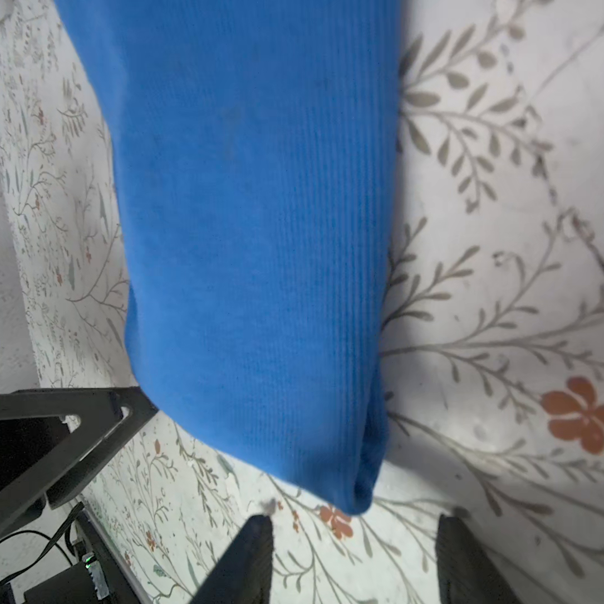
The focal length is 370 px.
Prompt: What would it take, sideways and vertically, for the arm to point at the blue cloth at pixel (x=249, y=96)?
(1) 26 mm right, 94 mm up
(2) 26 mm left, 94 mm down
(3) 26 mm left, 94 mm up
(4) 26 mm right, 94 mm down
Response: (3)

Prompt: i need the depth for the blue cloth
(1) 96 mm
(2) 47 mm
Response: (1)

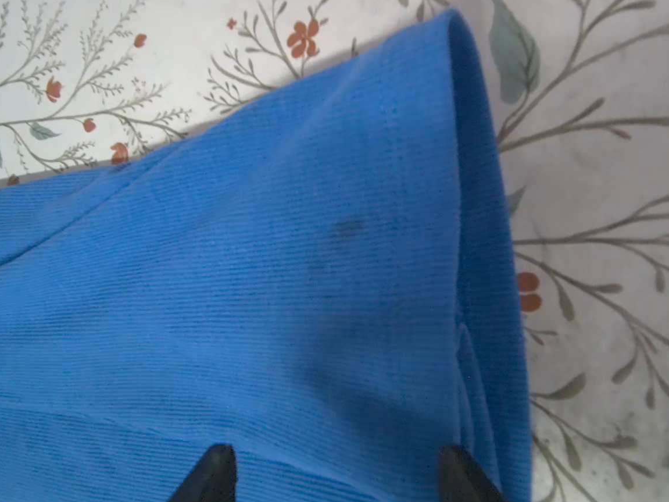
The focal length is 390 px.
Prompt: What would it take, sideways and vertically, for the arm to point at the blue cloth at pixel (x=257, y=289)?
(1) 26 mm right, 14 mm up
(2) 26 mm left, 14 mm up
Response: (2)

Prompt: i need the depth for the blue cloth
(1) 134 mm
(2) 293 mm
Response: (1)

